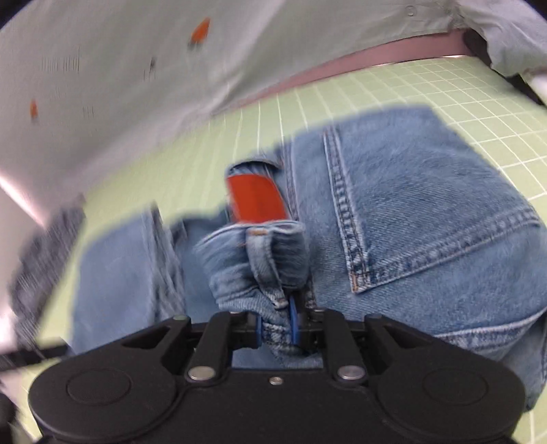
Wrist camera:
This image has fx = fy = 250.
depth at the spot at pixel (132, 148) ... 22.1 inches
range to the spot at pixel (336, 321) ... 3.5 inches
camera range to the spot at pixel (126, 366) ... 2.0 inches
